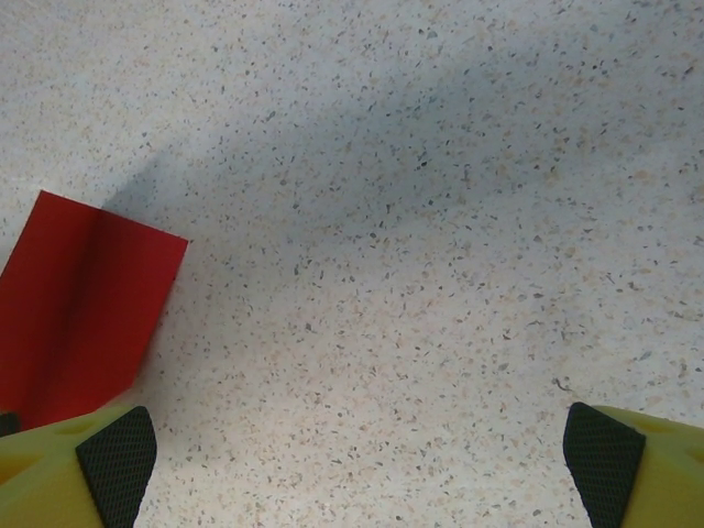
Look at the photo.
the spot at pixel (133,426) vs the plane near (77,319) farther	The plane near (77,319).
lens-to-spot at pixel (373,283) distance	216 mm.
the spot at pixel (141,455) camera distance	89 mm.
the spot at pixel (586,238) distance from lens	179 mm.
depth excess of the spot at pixel (125,69) over the spot at pixel (590,178)	139 mm.
true distance the plane near (77,319) to the spot at pixel (586,238)	302 mm.
